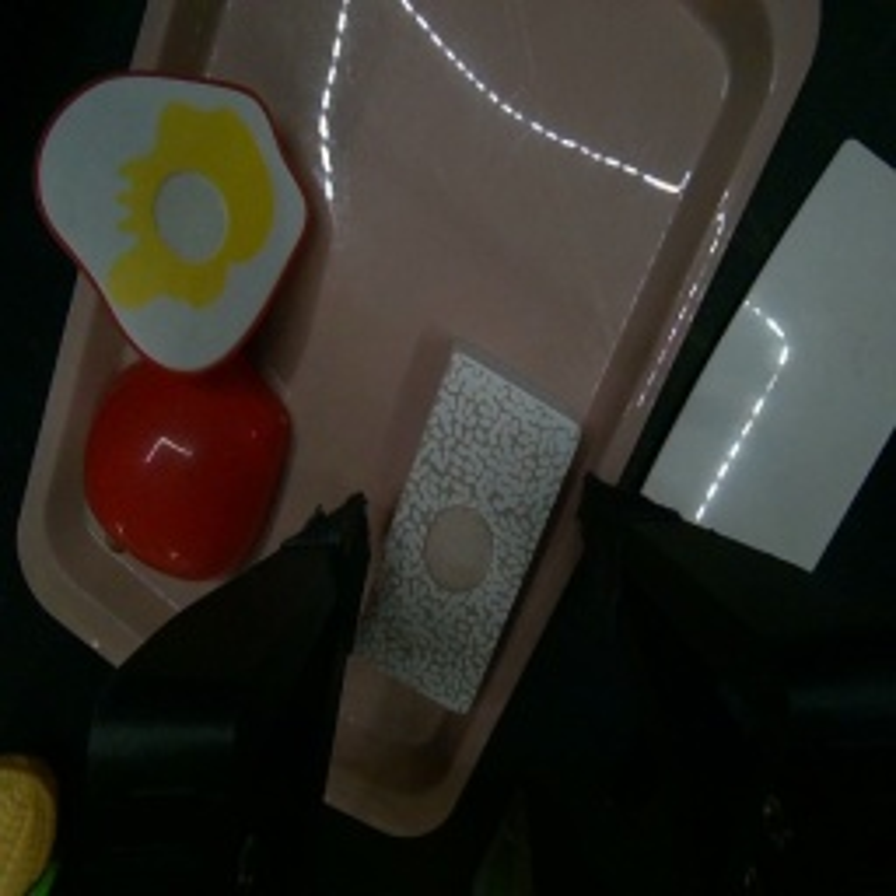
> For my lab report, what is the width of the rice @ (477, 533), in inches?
Close to 1.6 in.
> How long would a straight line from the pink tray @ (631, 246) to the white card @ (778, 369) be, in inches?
2.1 in or so.
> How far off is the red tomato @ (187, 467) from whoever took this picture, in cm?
About 15.5 cm from the camera.
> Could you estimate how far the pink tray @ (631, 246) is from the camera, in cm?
Close to 16.2 cm.
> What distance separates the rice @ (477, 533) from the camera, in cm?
Looks like 15.7 cm.
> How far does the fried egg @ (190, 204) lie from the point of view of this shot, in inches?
About 5.7 in.
